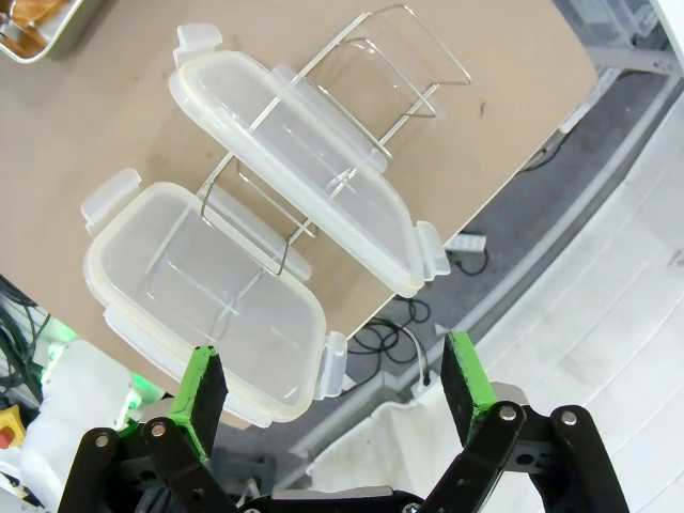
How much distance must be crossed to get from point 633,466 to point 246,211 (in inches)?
45.08

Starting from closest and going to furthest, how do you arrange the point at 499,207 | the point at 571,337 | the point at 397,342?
the point at 571,337
the point at 499,207
the point at 397,342

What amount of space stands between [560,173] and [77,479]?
65.54 inches

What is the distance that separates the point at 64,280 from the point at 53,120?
0.17m

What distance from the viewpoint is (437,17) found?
0.28m

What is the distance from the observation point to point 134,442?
3.46 inches

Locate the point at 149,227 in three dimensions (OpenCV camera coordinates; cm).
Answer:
(-14.3, -2.6, 25.7)

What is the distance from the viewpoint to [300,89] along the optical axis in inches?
11.60

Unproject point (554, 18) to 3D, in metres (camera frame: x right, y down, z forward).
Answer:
(0.202, -0.237, 0.287)

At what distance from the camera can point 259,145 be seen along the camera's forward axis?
0.542 ft

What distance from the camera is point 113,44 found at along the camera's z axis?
0.26 metres

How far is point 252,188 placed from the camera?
1.078ft

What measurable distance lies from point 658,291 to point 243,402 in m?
1.32

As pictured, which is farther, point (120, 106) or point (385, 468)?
point (385, 468)

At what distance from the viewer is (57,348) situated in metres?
0.53

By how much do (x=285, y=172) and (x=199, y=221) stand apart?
18.7 centimetres

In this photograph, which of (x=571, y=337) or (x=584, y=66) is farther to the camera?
(x=571, y=337)

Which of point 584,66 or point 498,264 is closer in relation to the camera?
point 584,66

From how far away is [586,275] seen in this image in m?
1.31

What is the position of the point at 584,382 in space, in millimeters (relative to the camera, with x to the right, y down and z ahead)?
(784, 393, 1074)

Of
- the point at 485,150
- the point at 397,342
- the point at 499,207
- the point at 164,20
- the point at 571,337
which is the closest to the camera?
the point at 164,20

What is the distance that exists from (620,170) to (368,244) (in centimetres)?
166.0

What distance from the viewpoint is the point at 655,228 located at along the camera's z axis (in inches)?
43.27
